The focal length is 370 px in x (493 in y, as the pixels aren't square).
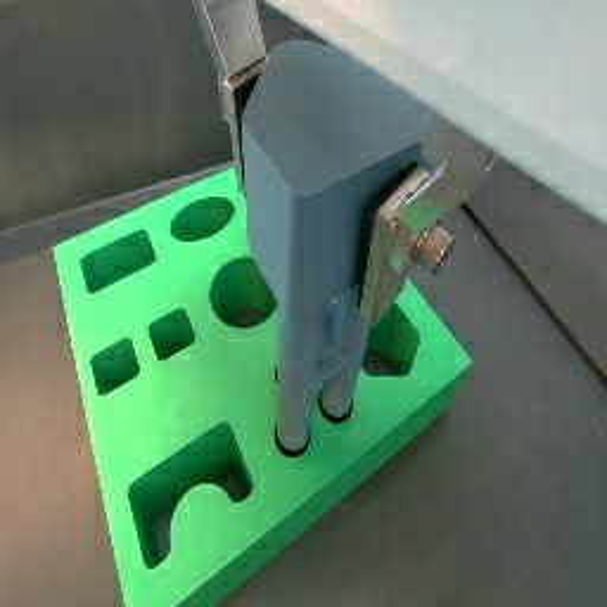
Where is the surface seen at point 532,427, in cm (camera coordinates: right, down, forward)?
(17.9, 7.1, 27.9)

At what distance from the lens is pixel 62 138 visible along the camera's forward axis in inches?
14.14

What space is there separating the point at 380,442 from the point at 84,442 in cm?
21.0

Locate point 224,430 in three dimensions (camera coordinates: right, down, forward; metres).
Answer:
(-0.045, 0.059, 0.229)

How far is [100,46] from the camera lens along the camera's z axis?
33.9cm

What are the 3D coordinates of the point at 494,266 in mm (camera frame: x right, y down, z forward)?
(193, -27, 360)

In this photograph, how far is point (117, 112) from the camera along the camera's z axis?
0.368 meters

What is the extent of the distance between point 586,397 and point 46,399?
16.72 inches

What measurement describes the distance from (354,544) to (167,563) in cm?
11.6

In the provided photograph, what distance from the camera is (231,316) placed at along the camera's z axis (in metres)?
0.319

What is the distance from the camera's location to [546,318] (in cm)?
33.0

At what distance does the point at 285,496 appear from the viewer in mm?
204

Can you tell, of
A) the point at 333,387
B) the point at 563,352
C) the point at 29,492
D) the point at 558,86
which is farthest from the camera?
the point at 563,352

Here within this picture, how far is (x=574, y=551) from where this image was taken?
238 mm

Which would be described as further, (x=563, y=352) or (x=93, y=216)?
(x=93, y=216)

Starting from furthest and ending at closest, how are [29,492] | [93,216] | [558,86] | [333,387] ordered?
[93,216], [29,492], [333,387], [558,86]

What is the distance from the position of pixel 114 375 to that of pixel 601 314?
1.258 ft

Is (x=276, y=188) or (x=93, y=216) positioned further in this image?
(x=93, y=216)

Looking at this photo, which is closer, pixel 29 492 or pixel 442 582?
pixel 442 582

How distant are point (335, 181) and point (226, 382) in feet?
0.509

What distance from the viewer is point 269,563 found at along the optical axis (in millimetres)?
231

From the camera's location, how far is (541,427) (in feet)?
0.916

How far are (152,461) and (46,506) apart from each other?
0.097 metres
